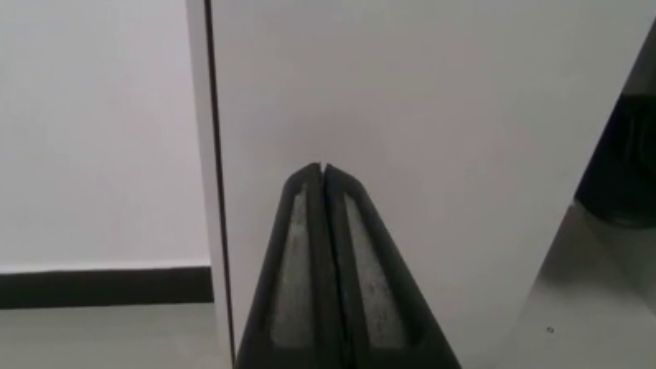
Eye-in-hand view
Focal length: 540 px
Prompt: Give an estimate of the distance between the point at (160, 119) and the point at (83, 238). Answer in cm.
Response: 22.9cm

Prompt: Who's farther from the camera here, the point at (124, 294) or the point at (91, 150)?
Response: the point at (124, 294)

Prompt: How far does the point at (60, 98) lie from the point of view of this shot? Answer in cm.
Response: 60.1cm

Prompt: What distance separates the point at (160, 119) from the camera? Answer in cm.
Response: 63.8cm

